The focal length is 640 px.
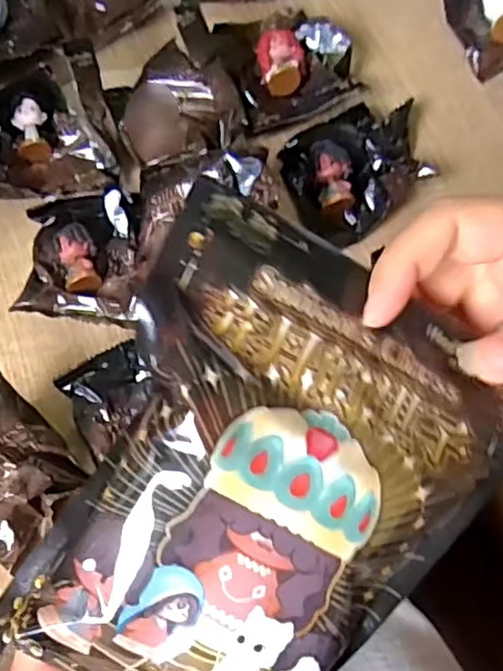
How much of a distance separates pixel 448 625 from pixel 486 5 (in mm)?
686

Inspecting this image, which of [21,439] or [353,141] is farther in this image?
[353,141]

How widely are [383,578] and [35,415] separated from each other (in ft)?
0.673

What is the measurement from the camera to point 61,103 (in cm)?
43.7

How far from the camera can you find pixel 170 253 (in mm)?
192

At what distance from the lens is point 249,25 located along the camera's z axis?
48.0cm

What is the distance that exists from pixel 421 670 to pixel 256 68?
0.421m

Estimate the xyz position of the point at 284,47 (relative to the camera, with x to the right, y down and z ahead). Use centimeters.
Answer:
(1.8, -17.6, 44.7)

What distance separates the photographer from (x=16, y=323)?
0.377 m

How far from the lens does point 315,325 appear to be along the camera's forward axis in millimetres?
198

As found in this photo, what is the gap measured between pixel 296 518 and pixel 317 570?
0.060ft

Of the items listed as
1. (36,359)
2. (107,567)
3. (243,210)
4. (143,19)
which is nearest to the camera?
(107,567)

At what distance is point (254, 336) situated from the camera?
0.638 ft

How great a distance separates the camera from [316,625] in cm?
18.6

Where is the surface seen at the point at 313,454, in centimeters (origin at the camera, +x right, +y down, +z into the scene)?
(1.8, 3.5, 18.5)

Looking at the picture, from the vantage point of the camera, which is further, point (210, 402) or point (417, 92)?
point (417, 92)

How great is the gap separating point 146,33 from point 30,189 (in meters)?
0.147

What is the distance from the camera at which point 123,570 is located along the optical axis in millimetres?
178

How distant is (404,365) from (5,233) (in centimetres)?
29.1

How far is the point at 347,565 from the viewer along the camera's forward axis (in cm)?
18.6

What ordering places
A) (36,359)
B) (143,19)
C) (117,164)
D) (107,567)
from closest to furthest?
(107,567)
(36,359)
(117,164)
(143,19)

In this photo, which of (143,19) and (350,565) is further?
(143,19)

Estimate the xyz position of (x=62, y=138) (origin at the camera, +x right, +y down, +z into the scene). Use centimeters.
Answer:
(-12.2, -12.2, 42.7)
